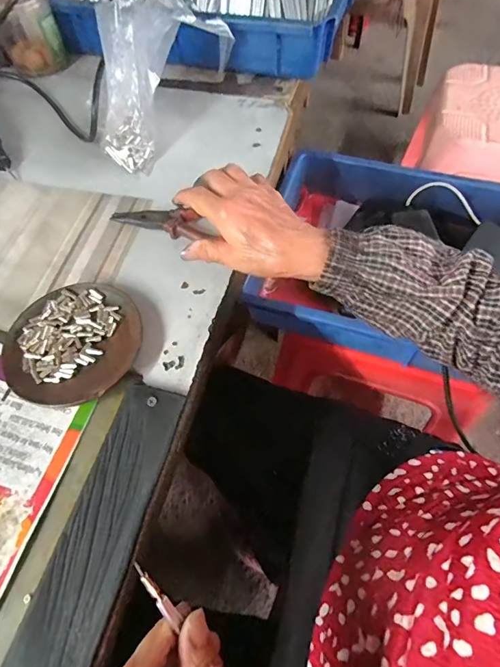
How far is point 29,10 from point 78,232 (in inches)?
14.20

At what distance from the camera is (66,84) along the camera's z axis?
22.17 inches

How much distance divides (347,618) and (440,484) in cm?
14.4

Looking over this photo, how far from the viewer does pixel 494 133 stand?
74.4 centimetres

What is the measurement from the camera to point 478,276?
325 millimetres

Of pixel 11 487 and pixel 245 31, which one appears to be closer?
pixel 11 487

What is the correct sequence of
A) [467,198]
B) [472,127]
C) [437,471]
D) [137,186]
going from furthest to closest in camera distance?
[472,127] → [467,198] → [137,186] → [437,471]

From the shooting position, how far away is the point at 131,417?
0.311 m

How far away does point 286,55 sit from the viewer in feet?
1.703

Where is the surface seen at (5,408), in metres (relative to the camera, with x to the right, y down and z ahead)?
(-0.199, 0.060, 0.328)

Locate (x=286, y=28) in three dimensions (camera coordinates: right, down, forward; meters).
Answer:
(0.047, -0.387, 0.490)

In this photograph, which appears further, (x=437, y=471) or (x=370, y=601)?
(x=437, y=471)

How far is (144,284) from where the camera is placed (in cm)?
38.8

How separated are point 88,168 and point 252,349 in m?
0.685

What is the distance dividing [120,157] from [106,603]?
1.388ft

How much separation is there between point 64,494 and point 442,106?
92.2 centimetres

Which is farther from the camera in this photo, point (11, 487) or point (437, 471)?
point (437, 471)

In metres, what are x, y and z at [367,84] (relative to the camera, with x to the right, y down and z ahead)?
(0.503, -1.069, 1.678)

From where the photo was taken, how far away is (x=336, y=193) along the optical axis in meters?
0.638

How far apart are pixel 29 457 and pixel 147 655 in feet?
0.551

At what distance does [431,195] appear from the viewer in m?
0.584

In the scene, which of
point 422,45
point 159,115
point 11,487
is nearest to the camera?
point 11,487

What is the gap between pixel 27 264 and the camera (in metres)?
0.402
